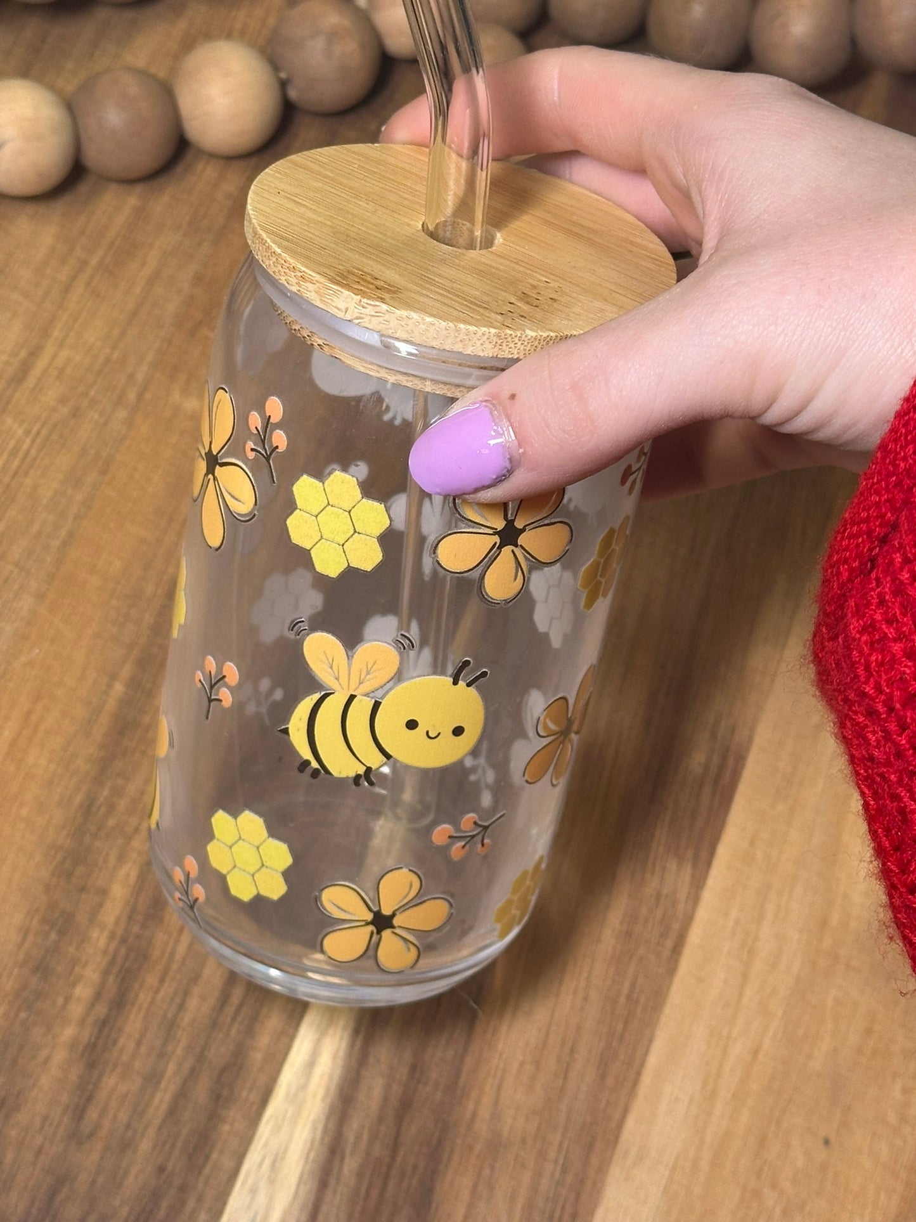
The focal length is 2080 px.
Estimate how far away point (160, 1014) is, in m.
0.40
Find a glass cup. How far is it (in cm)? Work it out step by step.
Pixel: (364, 666)
Edges: (352, 324), (370, 1002)
Size in the image = √((370 - 352)² + (1002 - 324)²) = 678 px
Actual size ≈ 12.0 cm
Depth = focal length · actual size / size in the image = 2080 · 12.0 / 678 = 36.8 cm
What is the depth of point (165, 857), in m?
0.40
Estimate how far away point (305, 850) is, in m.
0.40
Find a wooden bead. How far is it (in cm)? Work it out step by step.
Pixel: (227, 98)
Edges: (205, 43), (250, 151)
Size in the image = √((250 - 205)² + (151 - 43)²) = 117 px
Actual size ≈ 2.5 cm
Depth = focal length · actual size / size in the image = 2080 · 2.5 / 117 = 44.4 cm
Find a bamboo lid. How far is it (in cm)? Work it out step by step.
Pixel: (440, 284)
Edges: (246, 217), (667, 287)
Size in the image = √((667 - 246)² + (287 - 217)²) = 427 px
Actual size ≈ 6.7 cm
Depth = focal length · actual size / size in the image = 2080 · 6.7 / 427 = 32.6 cm
